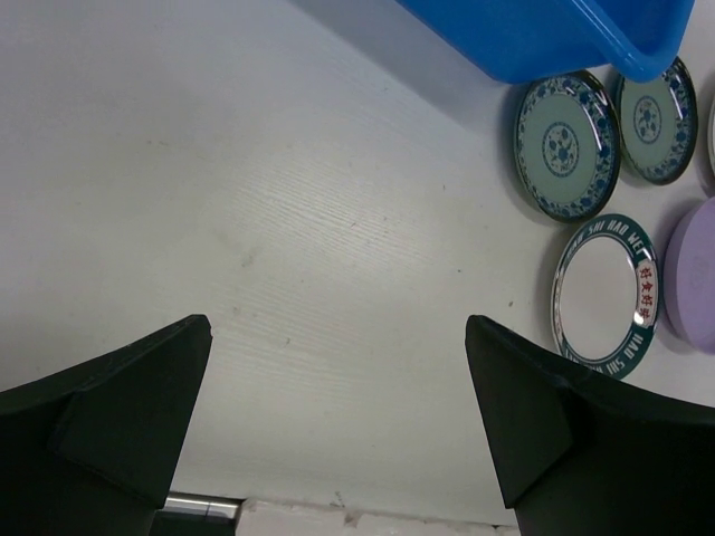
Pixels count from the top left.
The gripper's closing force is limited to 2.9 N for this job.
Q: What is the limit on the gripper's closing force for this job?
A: The closing force is limited to 2.9 N.
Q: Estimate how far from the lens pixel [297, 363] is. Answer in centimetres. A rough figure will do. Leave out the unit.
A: 31
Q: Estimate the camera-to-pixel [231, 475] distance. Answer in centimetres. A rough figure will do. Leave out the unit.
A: 30
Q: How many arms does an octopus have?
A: An octopus has eight arms.
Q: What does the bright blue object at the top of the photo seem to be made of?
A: Smooth, shiny plastic
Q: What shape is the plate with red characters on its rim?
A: The plate with red characters on its rim is round.
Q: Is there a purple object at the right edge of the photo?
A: Yes, there is.
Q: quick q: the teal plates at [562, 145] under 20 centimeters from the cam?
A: nope
